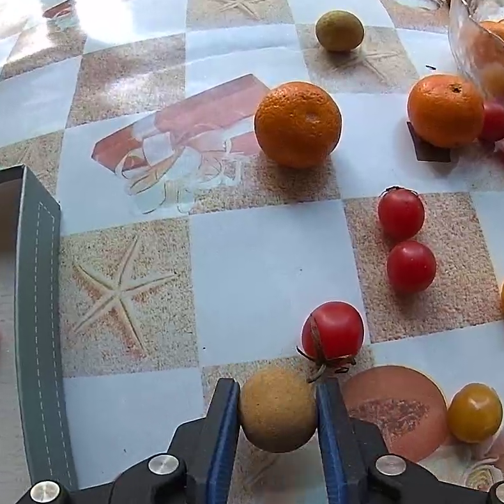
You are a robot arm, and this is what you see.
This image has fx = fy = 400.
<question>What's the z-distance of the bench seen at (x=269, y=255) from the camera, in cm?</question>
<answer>16.1</answer>
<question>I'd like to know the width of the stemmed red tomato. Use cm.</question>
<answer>2.3</answer>
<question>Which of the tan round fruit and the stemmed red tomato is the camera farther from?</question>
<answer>stemmed red tomato</answer>
